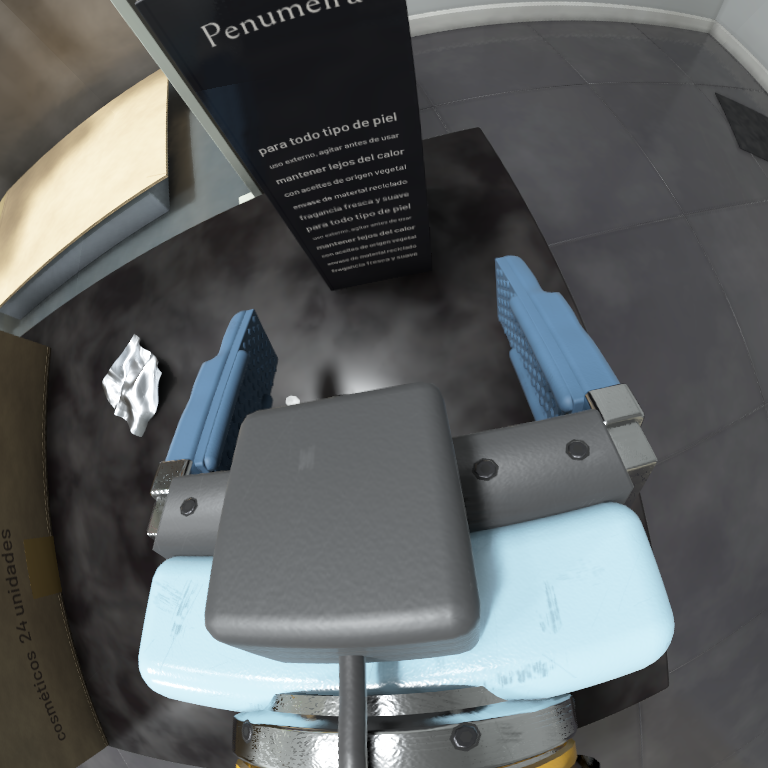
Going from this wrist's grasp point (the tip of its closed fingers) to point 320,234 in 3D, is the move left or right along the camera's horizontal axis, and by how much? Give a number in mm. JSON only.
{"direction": "left", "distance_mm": 26}

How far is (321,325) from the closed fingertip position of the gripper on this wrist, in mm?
76

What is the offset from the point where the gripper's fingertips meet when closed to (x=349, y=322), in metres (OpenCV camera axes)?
(-0.017, -0.005, 0.066)

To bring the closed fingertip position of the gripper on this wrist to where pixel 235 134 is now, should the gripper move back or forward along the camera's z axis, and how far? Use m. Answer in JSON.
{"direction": "back", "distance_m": 0.055}

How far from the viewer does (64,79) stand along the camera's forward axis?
345mm

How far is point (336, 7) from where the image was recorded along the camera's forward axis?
0.210 ft

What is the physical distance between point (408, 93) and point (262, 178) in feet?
0.192

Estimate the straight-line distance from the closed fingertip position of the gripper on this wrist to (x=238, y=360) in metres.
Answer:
0.058

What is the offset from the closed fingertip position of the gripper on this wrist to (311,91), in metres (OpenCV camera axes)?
(-0.018, -0.053, -0.065)

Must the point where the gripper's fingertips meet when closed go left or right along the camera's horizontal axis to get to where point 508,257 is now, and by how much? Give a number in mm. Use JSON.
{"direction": "right", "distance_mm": 48}

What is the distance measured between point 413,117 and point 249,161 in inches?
2.19

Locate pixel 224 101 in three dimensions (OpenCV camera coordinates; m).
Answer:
(-0.045, -0.080, 0.086)

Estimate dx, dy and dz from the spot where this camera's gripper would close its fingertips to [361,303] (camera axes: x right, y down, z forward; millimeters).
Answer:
(-11, -16, 67)

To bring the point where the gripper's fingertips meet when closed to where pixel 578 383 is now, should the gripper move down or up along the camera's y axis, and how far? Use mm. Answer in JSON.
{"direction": "down", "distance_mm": 29}

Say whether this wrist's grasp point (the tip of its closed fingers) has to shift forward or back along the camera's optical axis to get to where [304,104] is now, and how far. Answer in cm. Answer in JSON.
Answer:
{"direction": "back", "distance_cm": 6.1}

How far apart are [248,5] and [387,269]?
0.157 metres

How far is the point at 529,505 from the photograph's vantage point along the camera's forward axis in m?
0.061

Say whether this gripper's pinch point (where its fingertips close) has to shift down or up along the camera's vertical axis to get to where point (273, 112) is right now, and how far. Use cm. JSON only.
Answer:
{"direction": "up", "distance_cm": 5.1}

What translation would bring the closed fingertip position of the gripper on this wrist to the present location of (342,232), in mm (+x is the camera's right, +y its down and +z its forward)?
(-16, -38, 13)

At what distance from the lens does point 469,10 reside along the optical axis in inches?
41.07
